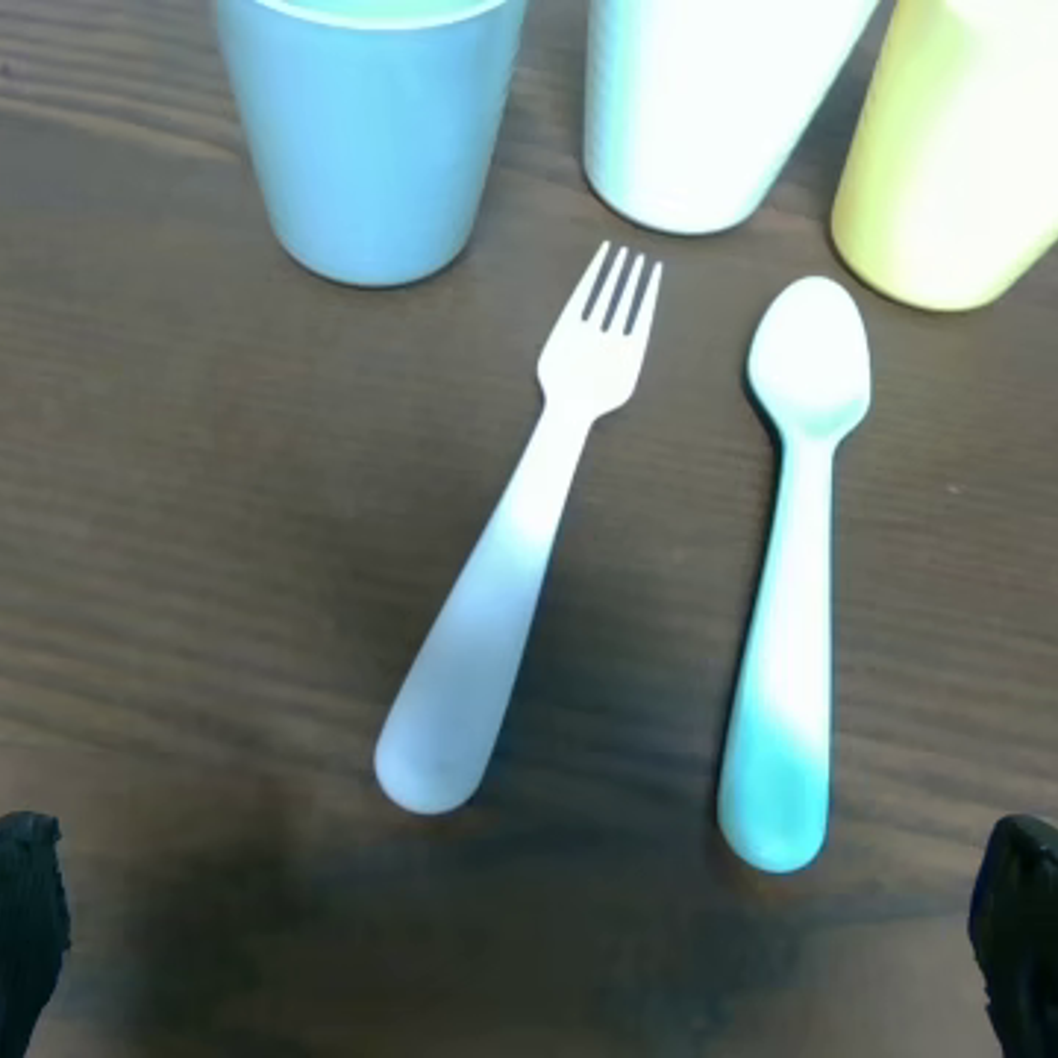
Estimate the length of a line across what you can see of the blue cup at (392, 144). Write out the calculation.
Real span ≈ 5.8 cm
Edge pixels: (248, 144), (492, 144)
Span in the image = 492 - 248 = 244 px
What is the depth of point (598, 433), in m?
0.244
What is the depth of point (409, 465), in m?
0.233
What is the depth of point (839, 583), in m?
0.228
